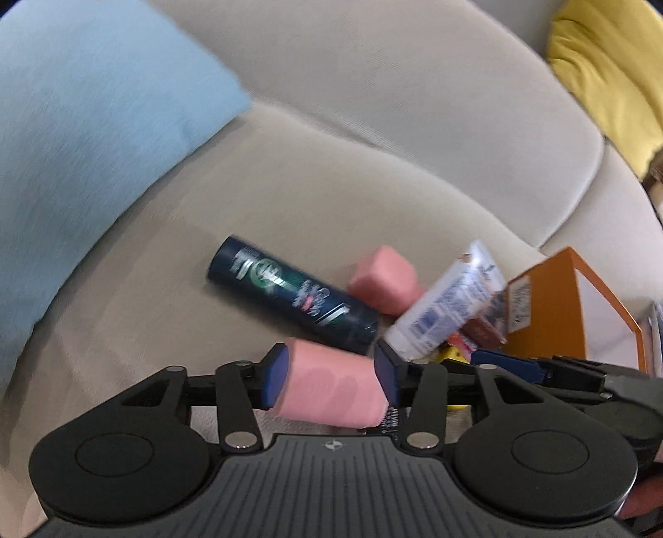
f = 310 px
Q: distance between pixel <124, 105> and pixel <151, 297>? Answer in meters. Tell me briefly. Close to 0.145 metres.
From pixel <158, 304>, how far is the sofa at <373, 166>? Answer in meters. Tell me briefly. About 0.276 metres.
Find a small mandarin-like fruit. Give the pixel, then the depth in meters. No small mandarin-like fruit in view, so I can't say.
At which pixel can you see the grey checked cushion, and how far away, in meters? I can't find the grey checked cushion in this picture.
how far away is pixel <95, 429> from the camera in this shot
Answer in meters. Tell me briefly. Around 0.050 metres.
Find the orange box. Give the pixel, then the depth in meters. <551, 306>, 0.252 metres
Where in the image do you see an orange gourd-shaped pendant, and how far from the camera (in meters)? The camera can't see the orange gourd-shaped pendant from here.
